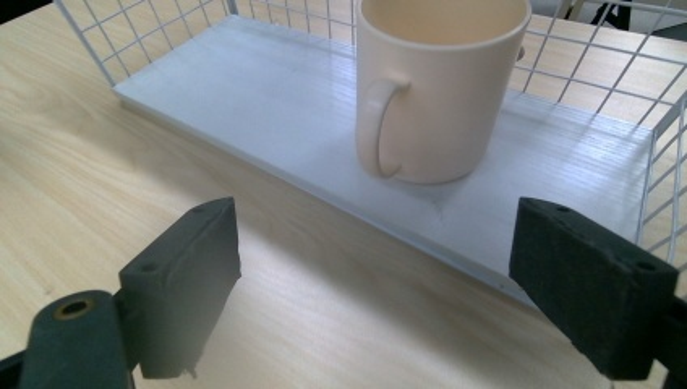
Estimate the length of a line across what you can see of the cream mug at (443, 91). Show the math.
Actual size ≈ 7.3 cm
Opposite edges: (357, 91), (504, 91)
Size in pixels = 504 - 357 = 147 px
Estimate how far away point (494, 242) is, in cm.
18.7
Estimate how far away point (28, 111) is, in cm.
31.7
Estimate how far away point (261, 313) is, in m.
0.188
